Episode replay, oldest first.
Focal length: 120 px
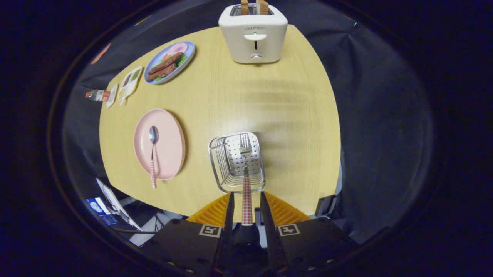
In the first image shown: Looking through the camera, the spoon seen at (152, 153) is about 279 mm away.
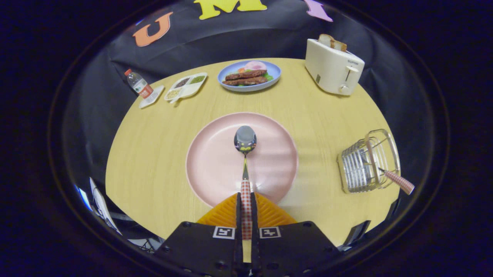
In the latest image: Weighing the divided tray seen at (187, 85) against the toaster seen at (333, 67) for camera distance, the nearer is the toaster.
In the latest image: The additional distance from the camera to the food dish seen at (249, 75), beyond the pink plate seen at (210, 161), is 86 mm.
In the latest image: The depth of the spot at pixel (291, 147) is 208 mm.
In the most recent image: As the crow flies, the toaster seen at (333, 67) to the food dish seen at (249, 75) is 237 mm.
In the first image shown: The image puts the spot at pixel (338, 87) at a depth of 590 mm.
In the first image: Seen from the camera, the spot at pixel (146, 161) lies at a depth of 276 mm.
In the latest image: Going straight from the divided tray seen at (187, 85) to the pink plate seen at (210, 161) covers 338 mm.
